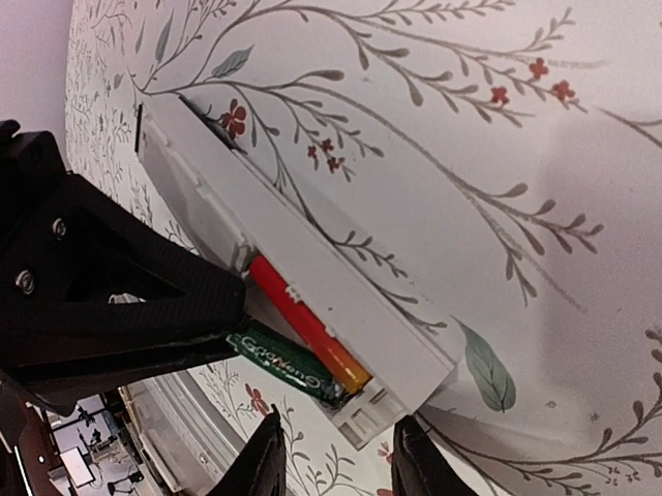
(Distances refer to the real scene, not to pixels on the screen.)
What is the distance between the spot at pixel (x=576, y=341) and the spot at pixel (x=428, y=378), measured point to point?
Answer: 3.4 cm.
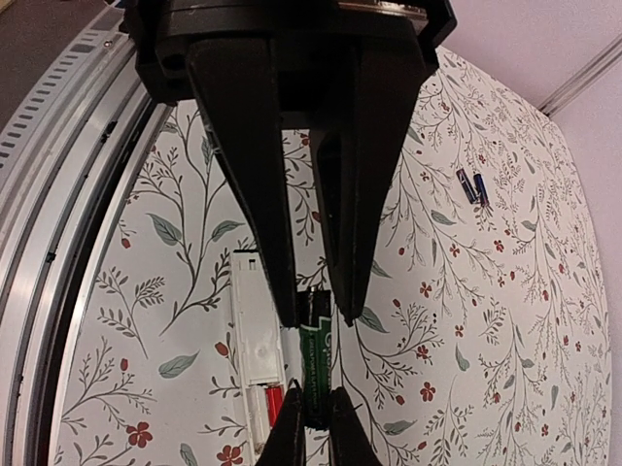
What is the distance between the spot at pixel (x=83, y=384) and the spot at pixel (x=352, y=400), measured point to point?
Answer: 19.6 cm.
